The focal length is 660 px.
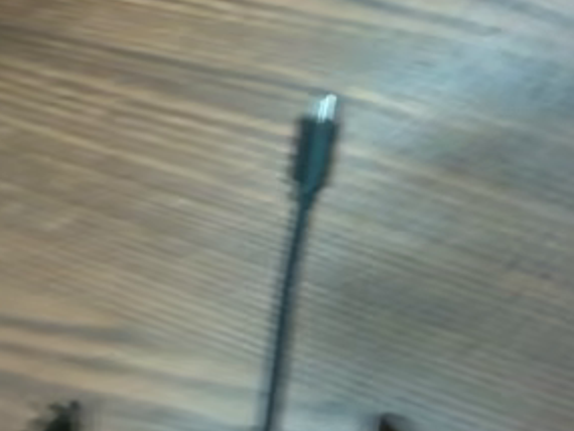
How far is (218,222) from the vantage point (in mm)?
208

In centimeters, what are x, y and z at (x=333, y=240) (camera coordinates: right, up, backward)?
(1.4, -0.8, -20.0)

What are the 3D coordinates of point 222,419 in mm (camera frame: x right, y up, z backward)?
(-22, -67, -214)

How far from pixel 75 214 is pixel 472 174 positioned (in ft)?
0.423

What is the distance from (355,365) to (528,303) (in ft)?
0.174

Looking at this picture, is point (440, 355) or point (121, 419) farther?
point (121, 419)

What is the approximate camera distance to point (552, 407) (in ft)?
0.625

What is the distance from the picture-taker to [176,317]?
0.215 meters

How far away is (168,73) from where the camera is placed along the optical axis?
20.7 centimetres

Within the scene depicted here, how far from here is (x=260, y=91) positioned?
0.201 m

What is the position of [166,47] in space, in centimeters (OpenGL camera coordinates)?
(-3.9, 5.4, -20.6)

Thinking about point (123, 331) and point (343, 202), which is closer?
point (343, 202)

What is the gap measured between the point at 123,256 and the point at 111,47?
0.070m

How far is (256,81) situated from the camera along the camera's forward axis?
0.201m

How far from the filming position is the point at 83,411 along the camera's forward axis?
227 mm

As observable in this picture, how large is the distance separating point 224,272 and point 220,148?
4.0 cm

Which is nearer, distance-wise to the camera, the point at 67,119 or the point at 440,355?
the point at 440,355

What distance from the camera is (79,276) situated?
0.221 metres

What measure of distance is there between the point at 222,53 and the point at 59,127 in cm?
6.3

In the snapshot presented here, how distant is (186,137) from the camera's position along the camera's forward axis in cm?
20.8

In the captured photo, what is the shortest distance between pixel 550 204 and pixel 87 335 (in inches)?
6.04
